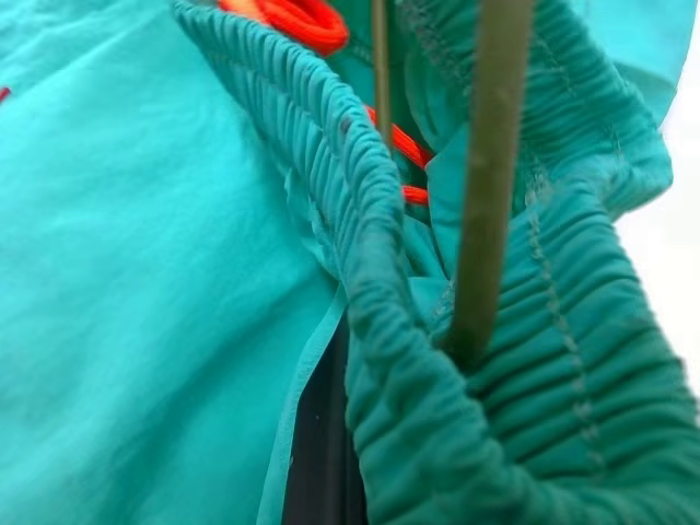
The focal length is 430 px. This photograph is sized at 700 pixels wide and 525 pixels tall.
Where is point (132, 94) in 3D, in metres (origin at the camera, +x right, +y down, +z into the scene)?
(-0.058, -0.046, 0.116)

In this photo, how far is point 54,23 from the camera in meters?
0.121

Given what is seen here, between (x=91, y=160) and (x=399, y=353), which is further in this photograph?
(x=91, y=160)

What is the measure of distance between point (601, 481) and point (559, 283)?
2.8 cm

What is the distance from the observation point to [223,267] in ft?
0.329

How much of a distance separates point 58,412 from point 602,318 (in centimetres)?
10.3

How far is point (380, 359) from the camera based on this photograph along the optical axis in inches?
2.38

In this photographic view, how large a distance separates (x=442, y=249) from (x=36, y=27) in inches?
5.10

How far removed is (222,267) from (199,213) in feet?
0.049

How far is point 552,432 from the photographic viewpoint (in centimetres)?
6.4

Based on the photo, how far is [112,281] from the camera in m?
0.097

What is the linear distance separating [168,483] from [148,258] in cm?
4.8

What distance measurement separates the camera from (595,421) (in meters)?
0.063

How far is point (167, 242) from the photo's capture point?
0.329 ft

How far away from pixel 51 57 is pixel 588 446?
0.503ft

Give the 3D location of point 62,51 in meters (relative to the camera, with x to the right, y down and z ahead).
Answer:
(-0.078, -0.059, 0.118)

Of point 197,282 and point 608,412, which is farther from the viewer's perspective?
point 197,282

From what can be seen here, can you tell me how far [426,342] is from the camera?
0.201 feet

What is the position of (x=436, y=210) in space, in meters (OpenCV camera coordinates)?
(0.020, -0.012, 0.097)

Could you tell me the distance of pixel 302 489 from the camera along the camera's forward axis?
2.37 inches
